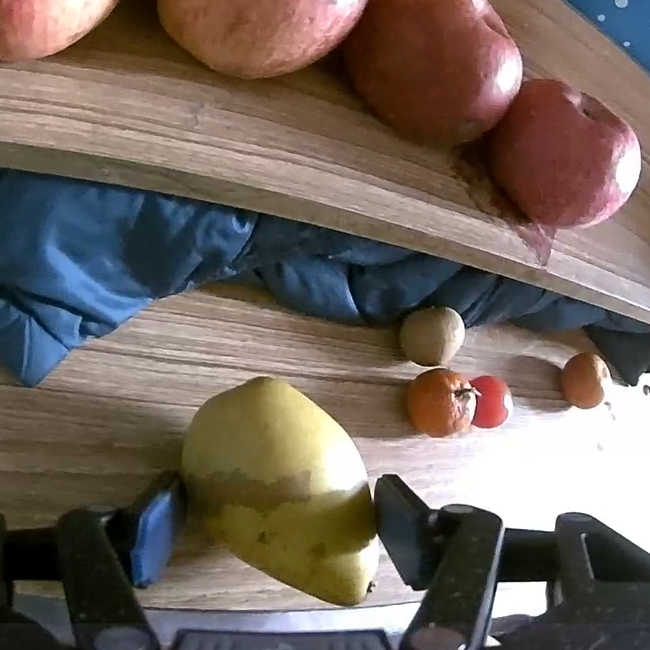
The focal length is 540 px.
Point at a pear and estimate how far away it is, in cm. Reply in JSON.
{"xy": [277, 481], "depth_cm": 12.8}
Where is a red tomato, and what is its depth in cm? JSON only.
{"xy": [494, 403], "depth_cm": 23.0}
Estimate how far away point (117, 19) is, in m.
0.150
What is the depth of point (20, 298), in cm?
15.8
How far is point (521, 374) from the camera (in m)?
0.272
